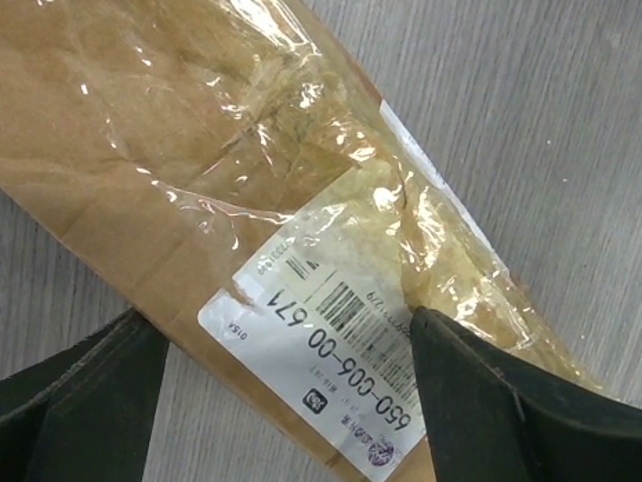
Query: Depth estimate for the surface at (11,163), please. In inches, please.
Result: 4.4 in.
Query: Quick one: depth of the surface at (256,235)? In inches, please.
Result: 5.0 in.
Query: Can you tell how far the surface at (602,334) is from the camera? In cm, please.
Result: 25.5 cm.
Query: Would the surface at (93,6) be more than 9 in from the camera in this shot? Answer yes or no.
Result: No.
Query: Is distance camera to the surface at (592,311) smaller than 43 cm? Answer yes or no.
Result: Yes.
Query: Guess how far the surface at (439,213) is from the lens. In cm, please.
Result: 14.4 cm.
